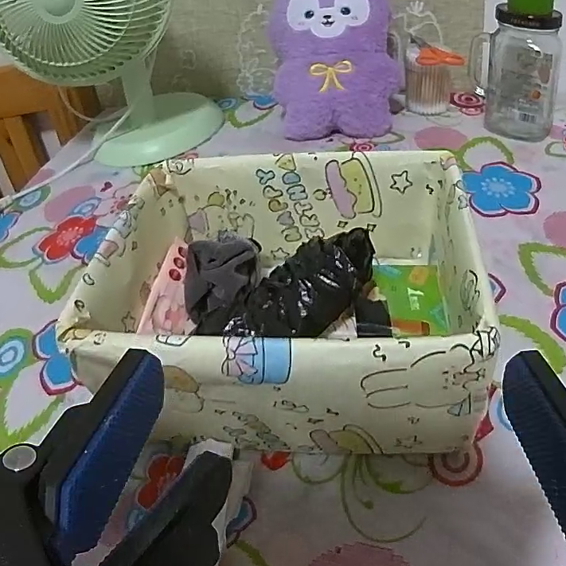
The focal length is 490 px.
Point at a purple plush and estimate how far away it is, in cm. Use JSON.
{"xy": [333, 50], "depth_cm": 49.3}
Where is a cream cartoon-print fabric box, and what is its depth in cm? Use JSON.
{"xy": [305, 396], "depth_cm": 19.5}
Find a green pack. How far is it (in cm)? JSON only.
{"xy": [412, 301], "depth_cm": 25.3}
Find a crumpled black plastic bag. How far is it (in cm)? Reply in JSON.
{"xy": [309, 289], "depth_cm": 22.6}
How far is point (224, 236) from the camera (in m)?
0.278
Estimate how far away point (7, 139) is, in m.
0.701
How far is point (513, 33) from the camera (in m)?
0.447
